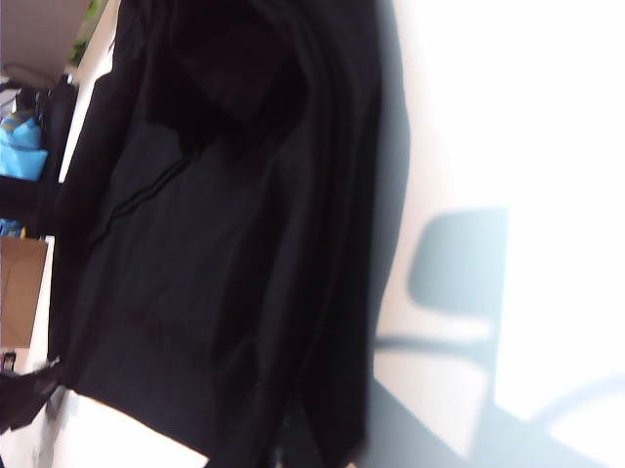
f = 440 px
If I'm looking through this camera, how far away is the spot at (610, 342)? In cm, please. Roughly 8.0 centimetres from the viewpoint.
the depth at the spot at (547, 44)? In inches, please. I'd say 3.8 inches.
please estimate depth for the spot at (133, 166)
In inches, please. 13.4 inches or so.
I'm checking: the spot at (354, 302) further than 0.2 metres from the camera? no
